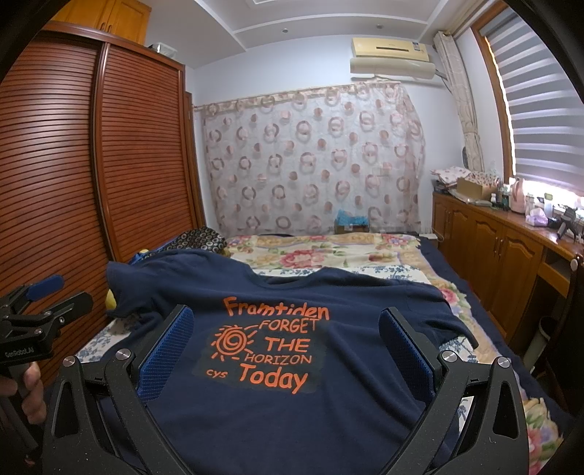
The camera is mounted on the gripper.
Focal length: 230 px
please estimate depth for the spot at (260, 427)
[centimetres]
17.8 centimetres
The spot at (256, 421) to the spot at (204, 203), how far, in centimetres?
252.6 centimetres
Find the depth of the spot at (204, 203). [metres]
2.458 metres
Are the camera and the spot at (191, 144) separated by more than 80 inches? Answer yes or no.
no
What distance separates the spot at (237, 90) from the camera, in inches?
78.2 inches
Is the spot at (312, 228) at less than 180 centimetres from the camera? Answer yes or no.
no
